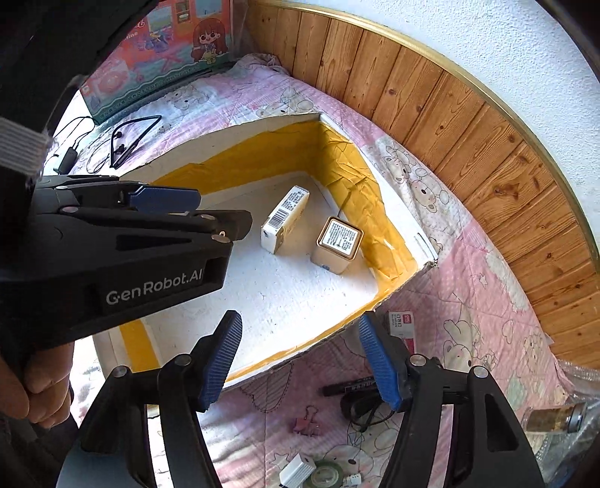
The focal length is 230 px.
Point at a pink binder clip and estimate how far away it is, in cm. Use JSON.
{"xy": [308, 424], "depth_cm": 21.8}
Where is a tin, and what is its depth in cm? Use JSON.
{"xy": [338, 244], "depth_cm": 25.7}
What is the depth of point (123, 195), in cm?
10.5
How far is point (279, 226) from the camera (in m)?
0.252
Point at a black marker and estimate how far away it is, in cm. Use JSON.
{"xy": [349, 387], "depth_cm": 23.2}
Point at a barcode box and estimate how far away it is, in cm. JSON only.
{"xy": [285, 220], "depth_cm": 25.6}
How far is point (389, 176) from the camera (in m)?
0.381
